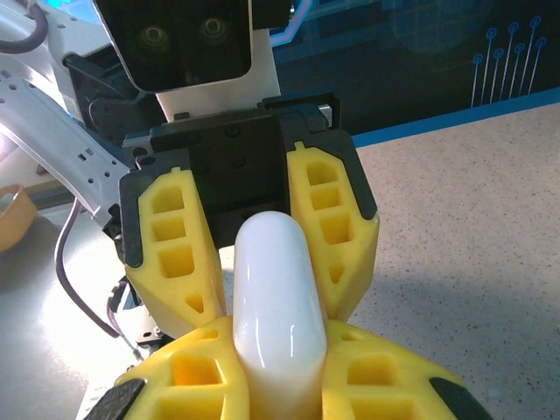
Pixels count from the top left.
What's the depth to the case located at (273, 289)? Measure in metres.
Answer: Maybe 0.079 metres.
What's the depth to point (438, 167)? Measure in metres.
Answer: Maybe 0.552 metres.
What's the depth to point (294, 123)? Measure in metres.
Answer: Maybe 0.138 metres.
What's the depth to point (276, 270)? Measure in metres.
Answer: Maybe 0.083 metres.
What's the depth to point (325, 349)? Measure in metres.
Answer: Maybe 0.073 metres.
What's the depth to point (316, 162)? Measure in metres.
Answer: Maybe 0.126 metres.
